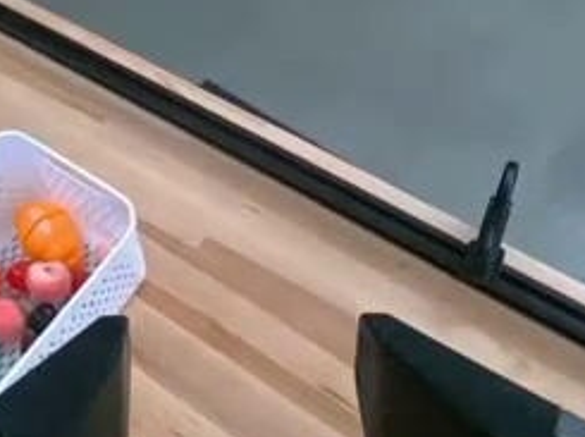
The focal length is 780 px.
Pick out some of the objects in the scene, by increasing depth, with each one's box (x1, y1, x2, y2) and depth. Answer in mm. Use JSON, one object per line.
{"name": "pink toy fruit", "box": [26, 260, 72, 306], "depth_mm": 590}
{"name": "orange fruit", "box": [14, 201, 86, 275], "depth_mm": 603}

